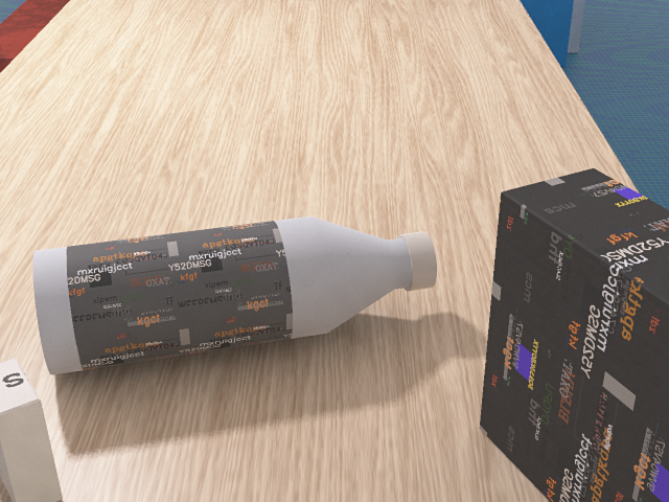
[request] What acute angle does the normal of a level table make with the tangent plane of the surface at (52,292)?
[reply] 49°
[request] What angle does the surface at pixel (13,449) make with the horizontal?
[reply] 90°
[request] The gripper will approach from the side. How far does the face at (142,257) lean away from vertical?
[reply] 72°
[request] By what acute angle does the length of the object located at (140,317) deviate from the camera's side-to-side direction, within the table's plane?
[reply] 14°
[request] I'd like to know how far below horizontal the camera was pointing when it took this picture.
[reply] 30°
